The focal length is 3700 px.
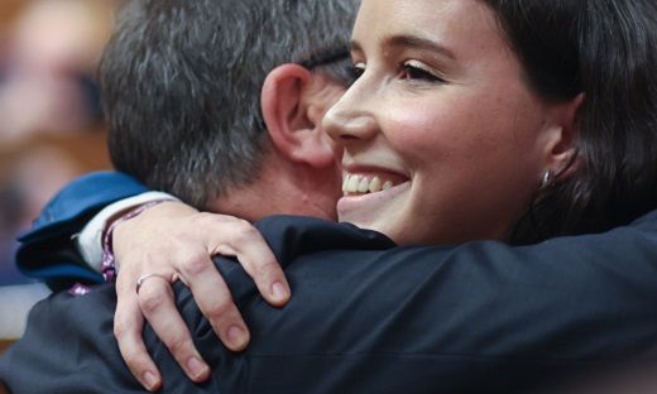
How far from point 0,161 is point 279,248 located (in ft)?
16.0

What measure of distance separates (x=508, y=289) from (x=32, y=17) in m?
5.61

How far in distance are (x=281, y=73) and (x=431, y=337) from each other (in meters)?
0.33

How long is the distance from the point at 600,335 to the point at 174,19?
1.47 ft

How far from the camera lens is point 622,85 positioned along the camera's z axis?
172 centimetres

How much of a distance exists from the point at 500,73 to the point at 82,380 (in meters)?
0.24

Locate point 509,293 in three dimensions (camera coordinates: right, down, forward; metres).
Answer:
(0.08, 0.04, 1.54)

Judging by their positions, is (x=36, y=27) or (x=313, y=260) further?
(x=36, y=27)

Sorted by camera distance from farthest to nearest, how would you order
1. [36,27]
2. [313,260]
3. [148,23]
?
1. [36,27]
2. [148,23]
3. [313,260]

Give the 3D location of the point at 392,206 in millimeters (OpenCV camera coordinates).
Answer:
(30, 4, 1746)

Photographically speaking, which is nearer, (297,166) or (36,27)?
(297,166)

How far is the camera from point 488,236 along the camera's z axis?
1811mm

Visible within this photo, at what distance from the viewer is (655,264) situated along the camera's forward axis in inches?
61.3

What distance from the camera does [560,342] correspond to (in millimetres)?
1528

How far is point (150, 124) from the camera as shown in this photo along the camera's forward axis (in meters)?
1.92

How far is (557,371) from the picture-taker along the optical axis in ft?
5.02

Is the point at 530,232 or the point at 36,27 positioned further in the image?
the point at 36,27

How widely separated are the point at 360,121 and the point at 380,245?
0.22 feet

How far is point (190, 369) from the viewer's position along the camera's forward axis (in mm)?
1569

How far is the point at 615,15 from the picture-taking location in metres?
1.73

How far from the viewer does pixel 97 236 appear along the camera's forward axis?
186 cm

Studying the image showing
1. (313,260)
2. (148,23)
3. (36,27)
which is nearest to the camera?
(313,260)

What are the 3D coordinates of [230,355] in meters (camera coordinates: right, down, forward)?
(-0.04, 0.07, 1.58)
